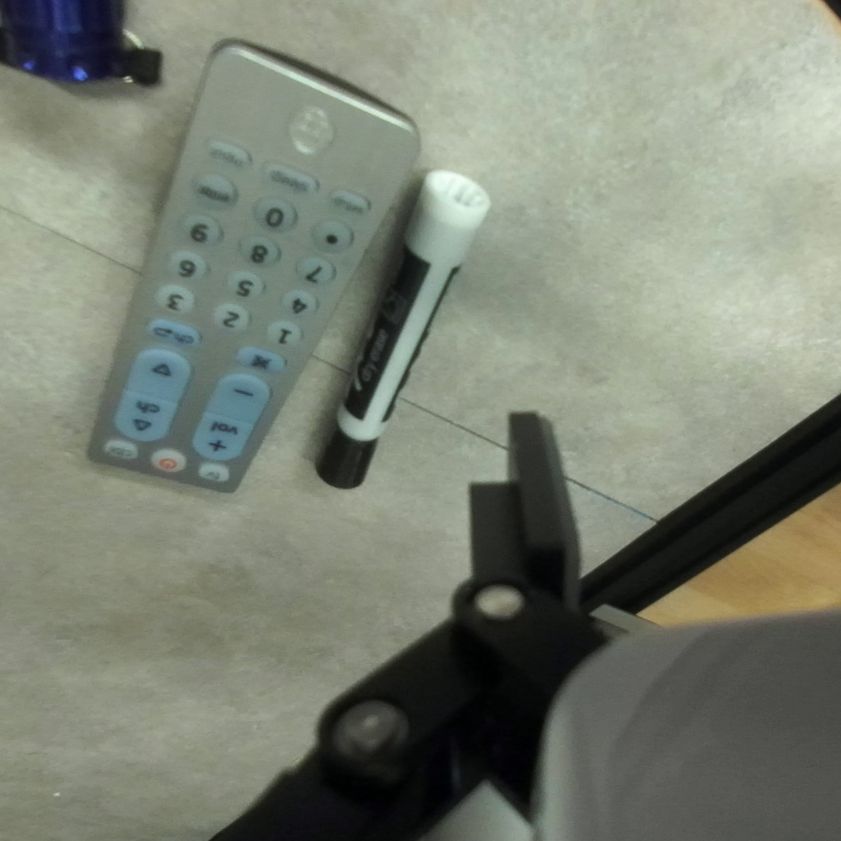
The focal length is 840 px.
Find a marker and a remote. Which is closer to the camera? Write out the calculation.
Marker: at (453, 202), depth: about 21.6 cm
Remote: at (297, 150), depth: about 18.9 cm
Comparison: 18.9 < 21.6
Closer to the camera: remote
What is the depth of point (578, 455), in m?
0.316
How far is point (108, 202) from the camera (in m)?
0.225
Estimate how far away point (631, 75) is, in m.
0.213
